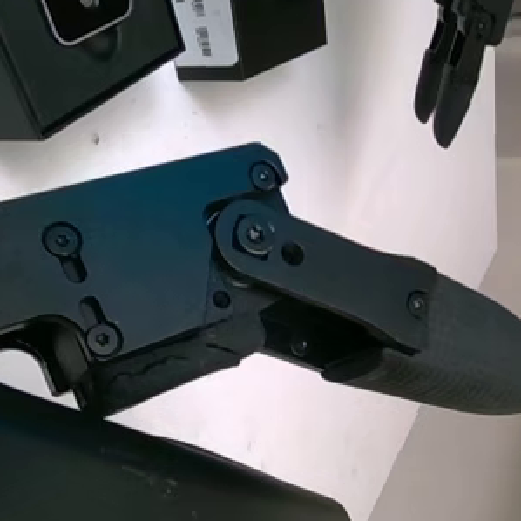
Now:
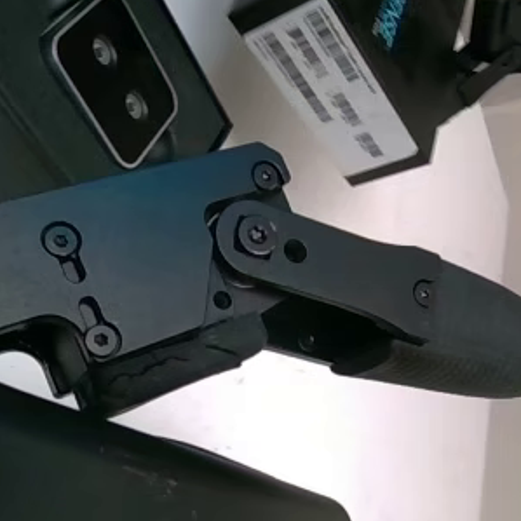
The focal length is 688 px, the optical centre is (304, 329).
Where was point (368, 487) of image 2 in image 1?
[253, 436]
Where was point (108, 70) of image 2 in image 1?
out of view
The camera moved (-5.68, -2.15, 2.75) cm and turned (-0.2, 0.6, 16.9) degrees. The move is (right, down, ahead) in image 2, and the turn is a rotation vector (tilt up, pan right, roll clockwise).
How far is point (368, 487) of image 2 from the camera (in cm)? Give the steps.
Same point in image 1: (253, 436)
Lens distortion: small
Without the rotation = (253, 436) rotated by (0.2, -0.6, -16.9) degrees = (279, 445)
Parallax in x = 279 - 368 = -89 px
Pixels from centre = 279 - 304 = -25 px
Depth = (focal length * move right - pixels from centre * move ahead) / parallax = (688 * (-5.68) - (-25) * 2.75) / (-89) = (-3907.84 - (-68.75)) / (-89) = -3839.09 / (-89) = 43.1 cm
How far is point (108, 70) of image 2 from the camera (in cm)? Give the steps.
Same point in image 1: out of view, so can't triangulate
Depth: about 19.7 cm
